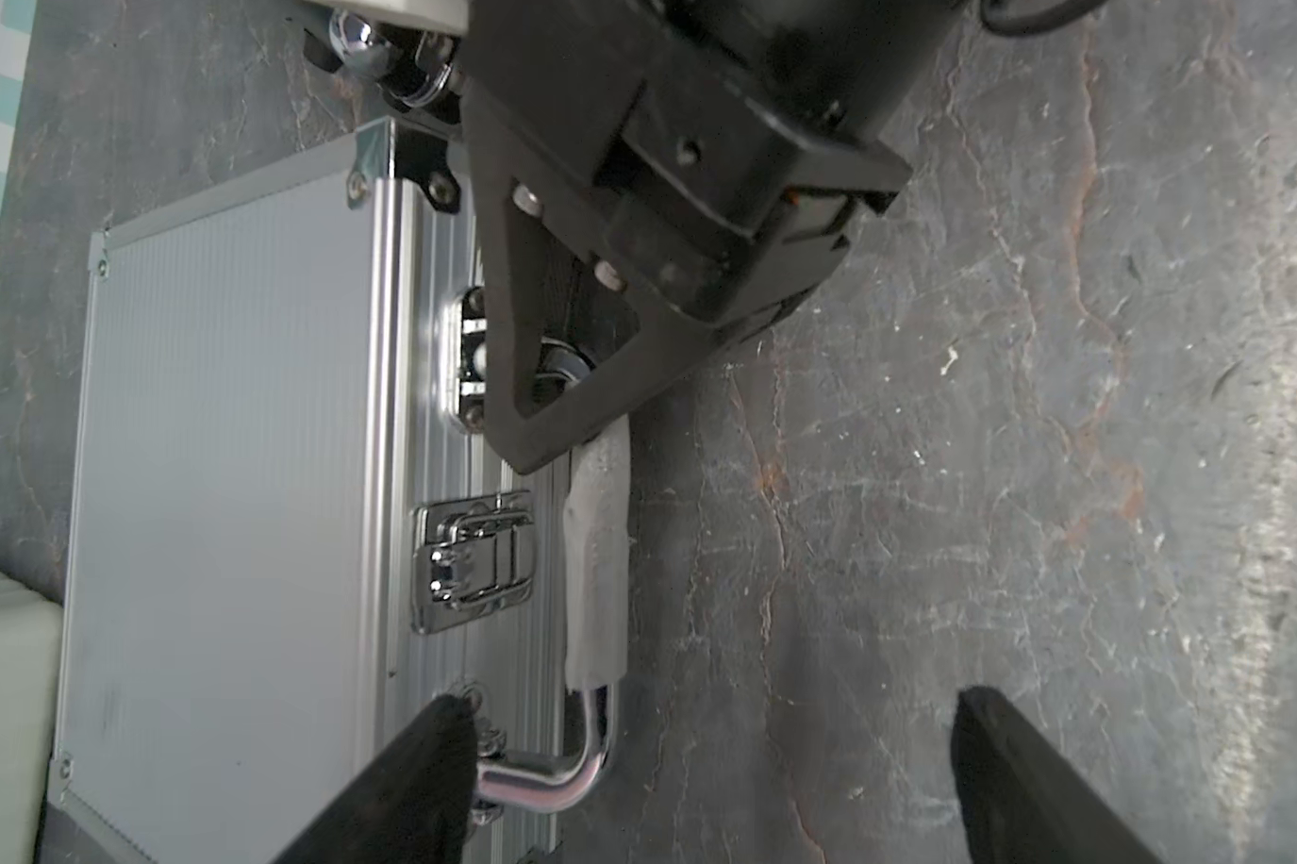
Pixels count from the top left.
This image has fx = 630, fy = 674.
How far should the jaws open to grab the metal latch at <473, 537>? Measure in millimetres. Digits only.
29
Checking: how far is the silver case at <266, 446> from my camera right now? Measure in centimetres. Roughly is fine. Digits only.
17
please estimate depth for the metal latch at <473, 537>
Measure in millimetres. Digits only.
157
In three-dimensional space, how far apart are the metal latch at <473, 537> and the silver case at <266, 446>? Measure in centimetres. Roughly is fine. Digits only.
7
